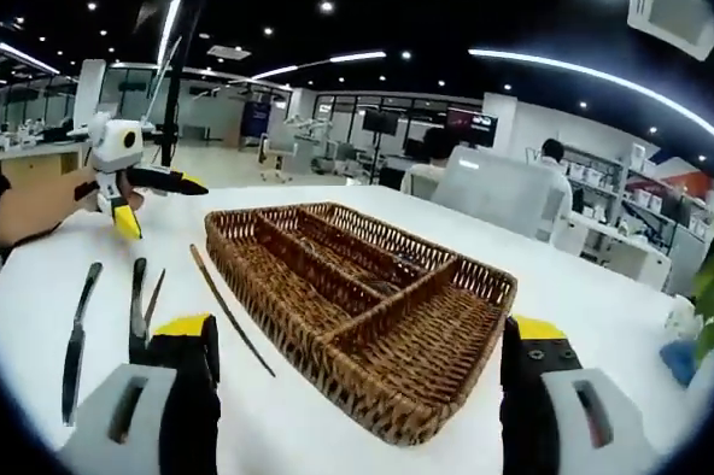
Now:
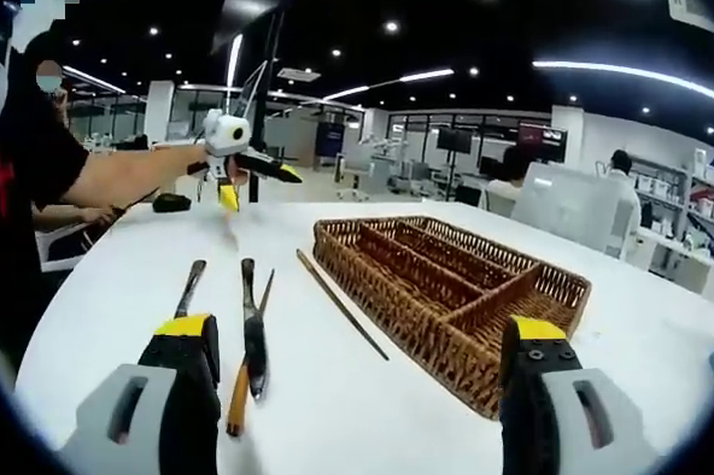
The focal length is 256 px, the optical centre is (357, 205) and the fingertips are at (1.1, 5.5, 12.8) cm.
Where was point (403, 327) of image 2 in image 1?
[287, 339]
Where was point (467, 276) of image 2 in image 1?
[373, 272]
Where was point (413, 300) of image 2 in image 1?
[292, 312]
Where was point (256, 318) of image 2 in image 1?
[140, 329]
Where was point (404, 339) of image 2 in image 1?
[291, 352]
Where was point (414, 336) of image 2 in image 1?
[299, 351]
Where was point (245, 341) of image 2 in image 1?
[130, 356]
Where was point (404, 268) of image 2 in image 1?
[298, 265]
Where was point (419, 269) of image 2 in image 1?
[313, 267]
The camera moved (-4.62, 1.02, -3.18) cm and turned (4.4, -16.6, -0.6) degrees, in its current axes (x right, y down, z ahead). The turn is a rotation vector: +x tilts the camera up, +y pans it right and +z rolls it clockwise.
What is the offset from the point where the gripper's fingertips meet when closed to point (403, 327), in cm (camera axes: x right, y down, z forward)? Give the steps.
Same point in image 1: (287, 339)
Lens distortion: too large to triangulate
Depth by eye: about 20.5 cm
Right of the camera: about 4.1 cm
Down from the camera: about 10.7 cm
From the fingertips = (right, down, depth) - fingertips = (4.1, 10.7, 20.5) - (1.1, 5.5, 12.8) = (3.0, 5.2, 7.7) cm
Between the fingers? no
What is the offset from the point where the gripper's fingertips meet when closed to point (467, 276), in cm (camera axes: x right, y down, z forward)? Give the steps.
Same point in image 1: (373, 272)
Lens distortion: too large to triangulate
Depth by eye: about 33.5 cm
Right of the camera: about 15.9 cm
Down from the camera: about 10.2 cm
From the fingertips = (right, down, depth) - fingertips = (15.9, 10.2, 33.5) - (1.1, 5.5, 12.8) = (14.8, 4.7, 20.7) cm
Between the fingers? no
